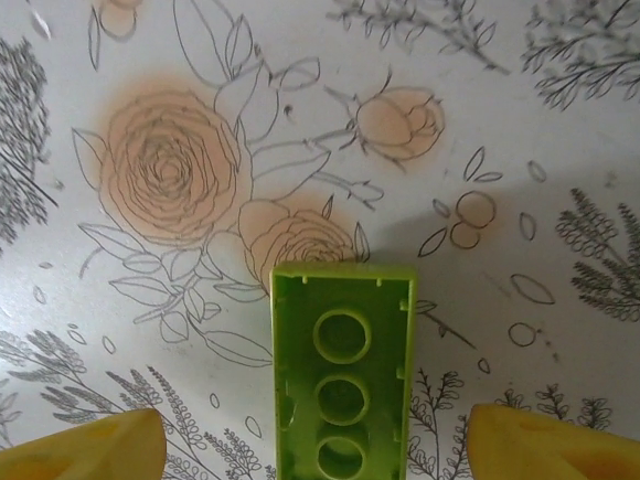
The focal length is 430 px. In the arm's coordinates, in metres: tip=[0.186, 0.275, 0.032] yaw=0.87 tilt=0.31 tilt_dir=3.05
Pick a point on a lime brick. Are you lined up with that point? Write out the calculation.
Lime brick: pixel (341, 404)
Going straight down, the gripper lands at: (324, 403)
Gap right in the picture ≈ 0.004 m
Gap up in the picture ≈ -0.002 m
Picture right, in the arm's axes = (cos(yaw), sin(yaw)) = (cos(0.87), sin(0.87)) = (0.645, 0.764)
Picture up, in the arm's axes = (-sin(yaw), cos(yaw)) = (-0.764, 0.645)
Move = gap right · picture right + gap up · picture up = 0.004 · (0.645, 0.764) + (-0.002) · (-0.764, 0.645) = (0.004, 0.002) m
Goal = tip + move = (0.186, 0.275) + (0.004, 0.002) = (0.190, 0.277) m
Distance to move = √(0.004² + 0.002²) = 0.004 m
Lined up (within 0.02 m)? 0.004 < 0.02, so yes
